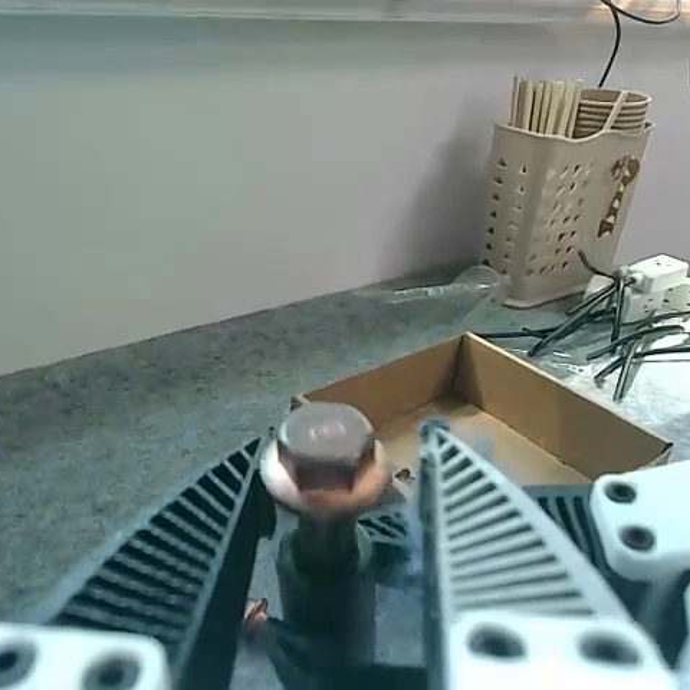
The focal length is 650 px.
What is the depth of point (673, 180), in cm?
85.1
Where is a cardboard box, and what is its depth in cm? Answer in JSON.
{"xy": [549, 431], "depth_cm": 42.0}
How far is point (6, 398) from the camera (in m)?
0.46
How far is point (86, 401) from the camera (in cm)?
46.3
